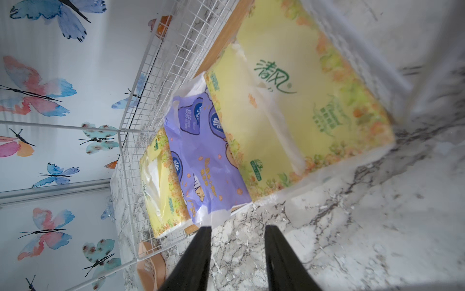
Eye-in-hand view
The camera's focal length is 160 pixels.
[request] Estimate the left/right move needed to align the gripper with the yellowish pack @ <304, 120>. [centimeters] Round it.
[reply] right by 4cm
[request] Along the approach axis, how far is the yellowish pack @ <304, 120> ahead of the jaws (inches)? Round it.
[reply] 1in
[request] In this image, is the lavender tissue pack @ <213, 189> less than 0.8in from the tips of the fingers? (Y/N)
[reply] N
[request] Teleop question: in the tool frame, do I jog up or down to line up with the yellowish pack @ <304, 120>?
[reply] up
